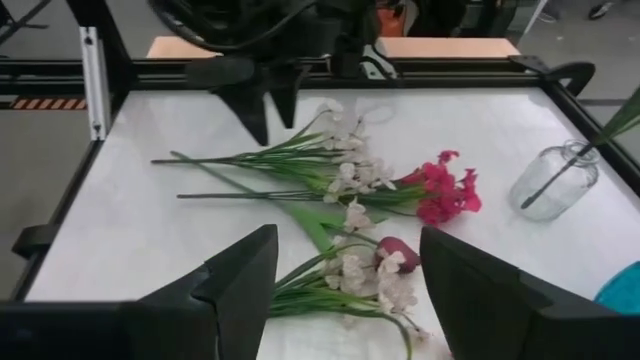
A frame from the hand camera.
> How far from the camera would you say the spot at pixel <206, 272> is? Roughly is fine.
roughly 7 cm
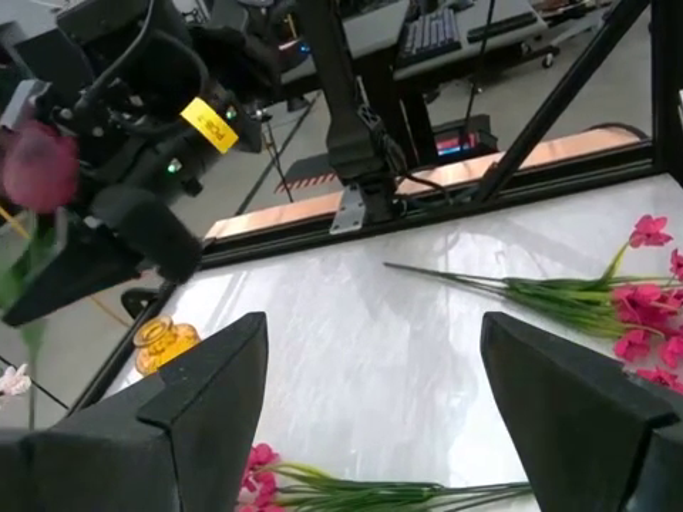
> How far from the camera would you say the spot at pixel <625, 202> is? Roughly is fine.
roughly 56 cm
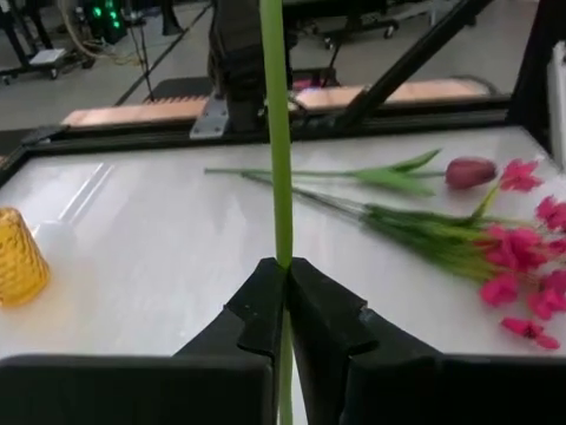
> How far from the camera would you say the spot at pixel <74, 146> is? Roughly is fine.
roughly 60 cm
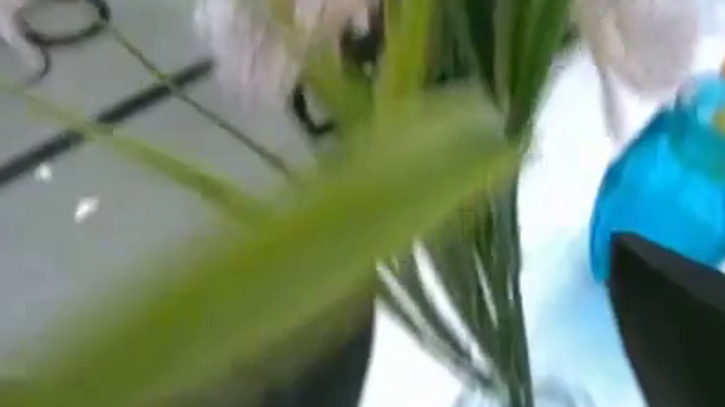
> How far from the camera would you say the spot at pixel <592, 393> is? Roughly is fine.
roughly 30 cm
